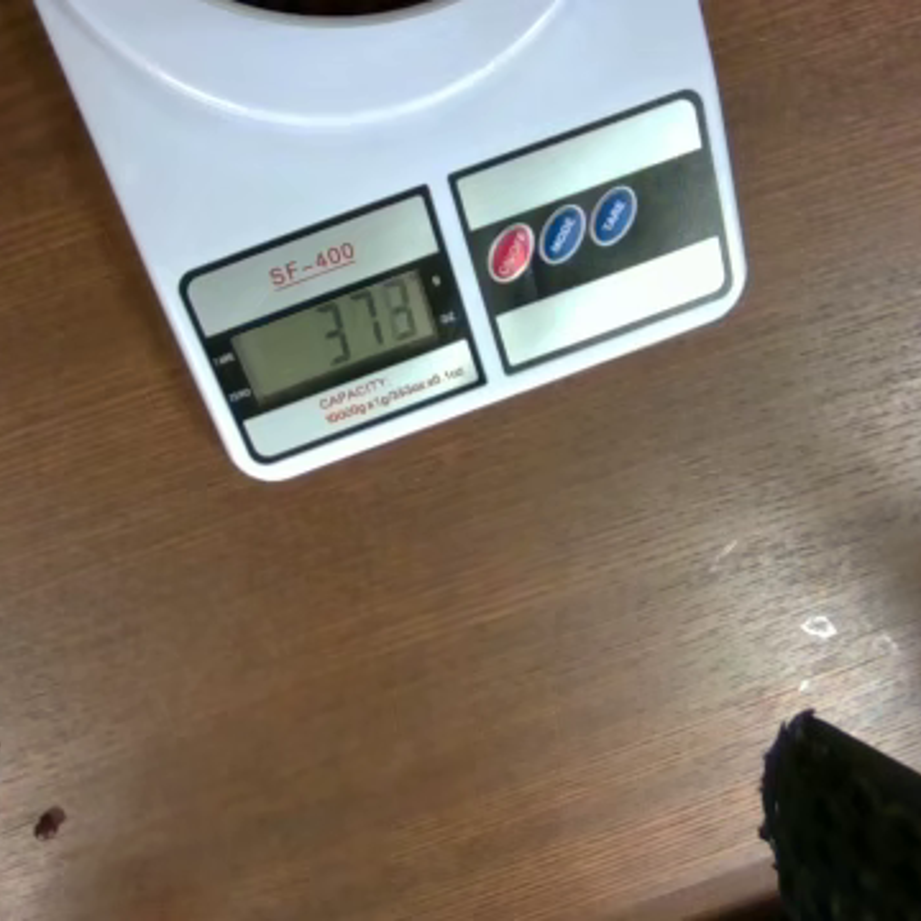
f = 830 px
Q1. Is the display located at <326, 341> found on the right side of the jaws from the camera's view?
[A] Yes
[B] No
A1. [B]

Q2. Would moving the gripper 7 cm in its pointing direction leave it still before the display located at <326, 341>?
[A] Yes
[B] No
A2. [A]

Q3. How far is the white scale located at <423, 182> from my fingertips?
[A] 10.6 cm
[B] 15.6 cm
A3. [B]

